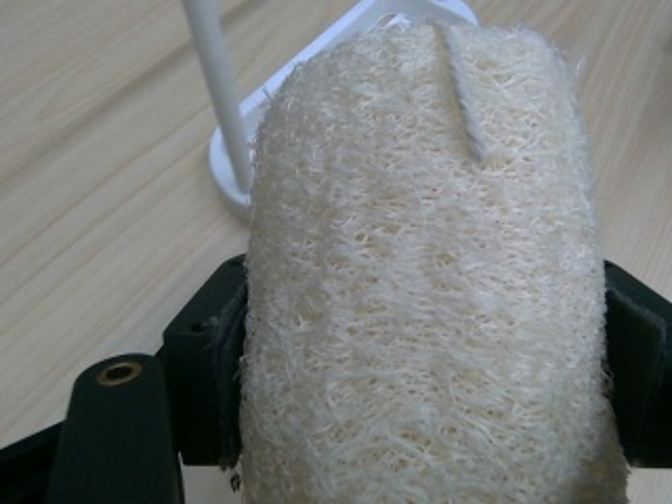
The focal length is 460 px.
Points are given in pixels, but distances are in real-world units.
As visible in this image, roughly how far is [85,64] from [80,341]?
146 mm

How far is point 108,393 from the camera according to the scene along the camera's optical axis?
0.210 feet

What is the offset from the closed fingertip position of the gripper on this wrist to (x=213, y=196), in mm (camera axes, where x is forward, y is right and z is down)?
(90, -72, -31)

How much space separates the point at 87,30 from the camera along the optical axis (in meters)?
0.248

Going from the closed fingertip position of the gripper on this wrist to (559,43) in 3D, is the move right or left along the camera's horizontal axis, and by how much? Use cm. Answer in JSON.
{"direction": "right", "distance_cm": 11.2}

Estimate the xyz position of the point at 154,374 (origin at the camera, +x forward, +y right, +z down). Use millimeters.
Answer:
(68, -26, 18)

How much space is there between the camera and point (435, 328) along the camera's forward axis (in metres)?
0.061

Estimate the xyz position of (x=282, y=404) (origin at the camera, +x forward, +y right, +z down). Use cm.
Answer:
(6.5, -0.7, 2.2)

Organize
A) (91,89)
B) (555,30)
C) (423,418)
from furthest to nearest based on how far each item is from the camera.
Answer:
(555,30) → (91,89) → (423,418)

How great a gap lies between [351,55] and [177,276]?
0.435 ft

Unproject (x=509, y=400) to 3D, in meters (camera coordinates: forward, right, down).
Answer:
(0.058, 0.023, 0.020)

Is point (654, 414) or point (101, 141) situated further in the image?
point (101, 141)

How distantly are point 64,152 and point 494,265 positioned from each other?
211 millimetres

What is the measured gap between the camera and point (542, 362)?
6.1 cm

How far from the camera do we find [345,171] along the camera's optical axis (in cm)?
7.0

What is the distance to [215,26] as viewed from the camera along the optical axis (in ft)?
0.399

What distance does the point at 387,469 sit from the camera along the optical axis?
0.057 metres

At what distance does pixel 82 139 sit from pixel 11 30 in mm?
87

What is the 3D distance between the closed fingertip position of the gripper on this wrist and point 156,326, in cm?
10.9

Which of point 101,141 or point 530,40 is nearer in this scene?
point 530,40

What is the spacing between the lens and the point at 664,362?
63 millimetres

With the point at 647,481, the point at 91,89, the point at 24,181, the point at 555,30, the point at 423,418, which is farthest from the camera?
the point at 555,30

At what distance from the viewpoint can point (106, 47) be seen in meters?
0.243

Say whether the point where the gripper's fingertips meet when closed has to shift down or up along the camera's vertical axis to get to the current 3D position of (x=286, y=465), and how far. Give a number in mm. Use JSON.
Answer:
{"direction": "down", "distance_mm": 23}

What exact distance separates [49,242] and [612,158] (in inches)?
10.14

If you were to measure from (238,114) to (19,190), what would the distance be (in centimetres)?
11.5
